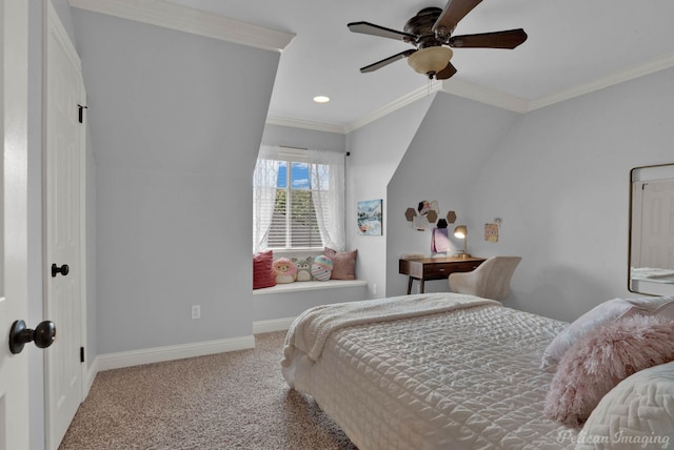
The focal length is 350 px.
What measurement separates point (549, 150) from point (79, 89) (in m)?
4.21

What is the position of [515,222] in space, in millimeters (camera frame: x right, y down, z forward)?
(2105, -31, 4121)

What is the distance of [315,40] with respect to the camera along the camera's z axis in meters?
2.50

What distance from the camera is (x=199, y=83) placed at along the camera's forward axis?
2.60 metres

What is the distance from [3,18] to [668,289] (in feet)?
13.5

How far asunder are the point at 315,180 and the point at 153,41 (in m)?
2.53

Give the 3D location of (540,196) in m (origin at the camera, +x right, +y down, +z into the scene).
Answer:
(2.25, -0.32, 3.85)

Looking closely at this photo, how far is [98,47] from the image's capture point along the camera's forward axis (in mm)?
2242

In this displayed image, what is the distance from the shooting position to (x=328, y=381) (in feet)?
5.92

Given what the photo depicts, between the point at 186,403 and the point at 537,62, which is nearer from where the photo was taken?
the point at 186,403

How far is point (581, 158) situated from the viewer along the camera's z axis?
3475 millimetres

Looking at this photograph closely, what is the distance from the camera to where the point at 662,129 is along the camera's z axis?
2.89 metres

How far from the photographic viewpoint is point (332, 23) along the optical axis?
229 cm

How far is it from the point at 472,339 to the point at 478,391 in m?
0.56

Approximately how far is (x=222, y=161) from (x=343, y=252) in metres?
2.08

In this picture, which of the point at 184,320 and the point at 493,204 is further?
the point at 493,204

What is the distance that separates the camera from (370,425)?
1426 millimetres

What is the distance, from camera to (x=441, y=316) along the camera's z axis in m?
2.16

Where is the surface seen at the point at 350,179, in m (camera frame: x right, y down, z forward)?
(0.18, -0.62, 4.71)

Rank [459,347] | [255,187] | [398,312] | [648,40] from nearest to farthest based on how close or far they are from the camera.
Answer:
[459,347], [398,312], [648,40], [255,187]

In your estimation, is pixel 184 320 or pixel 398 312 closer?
pixel 398 312

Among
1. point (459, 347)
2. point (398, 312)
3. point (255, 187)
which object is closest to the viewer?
point (459, 347)

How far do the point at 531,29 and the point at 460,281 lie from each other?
2.48 metres
